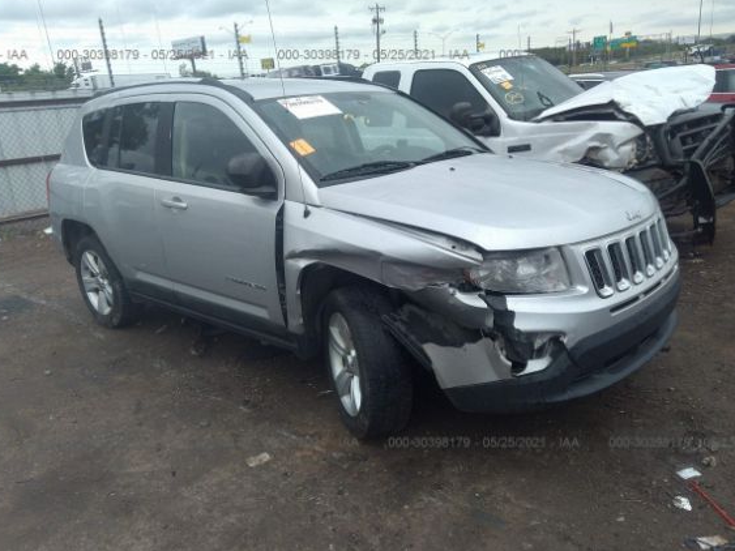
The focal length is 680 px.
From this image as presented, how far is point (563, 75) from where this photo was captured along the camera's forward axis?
7476mm

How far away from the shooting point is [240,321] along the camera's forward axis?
414 centimetres

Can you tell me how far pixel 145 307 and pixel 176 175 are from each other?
1706 mm

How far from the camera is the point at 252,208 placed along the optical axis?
3.79m

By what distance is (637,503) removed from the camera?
2909 millimetres

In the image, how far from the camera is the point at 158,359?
4.97 meters

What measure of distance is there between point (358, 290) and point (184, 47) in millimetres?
15980

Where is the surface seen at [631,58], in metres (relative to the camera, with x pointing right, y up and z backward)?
(14.72, 12.13, -37.79)

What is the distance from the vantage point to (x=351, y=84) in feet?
15.5

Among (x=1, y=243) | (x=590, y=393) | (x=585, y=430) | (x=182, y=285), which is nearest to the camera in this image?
(x=590, y=393)

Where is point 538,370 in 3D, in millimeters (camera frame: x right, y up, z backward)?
(717, -397, -2829)

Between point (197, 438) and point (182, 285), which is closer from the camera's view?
point (197, 438)

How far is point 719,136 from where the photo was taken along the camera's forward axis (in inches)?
234

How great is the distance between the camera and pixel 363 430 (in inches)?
135

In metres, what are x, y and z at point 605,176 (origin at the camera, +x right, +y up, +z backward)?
(1.33, 0.55, -3.78)

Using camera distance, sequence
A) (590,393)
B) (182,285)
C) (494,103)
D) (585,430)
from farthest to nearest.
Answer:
1. (494,103)
2. (182,285)
3. (585,430)
4. (590,393)

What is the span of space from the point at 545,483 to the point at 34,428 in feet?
9.79

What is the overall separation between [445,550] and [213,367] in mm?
2479

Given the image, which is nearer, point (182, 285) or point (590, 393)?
point (590, 393)

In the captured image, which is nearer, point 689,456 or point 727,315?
point 689,456

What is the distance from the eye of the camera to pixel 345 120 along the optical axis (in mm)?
4112

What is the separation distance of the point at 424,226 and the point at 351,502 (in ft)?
4.26

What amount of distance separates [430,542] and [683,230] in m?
5.28
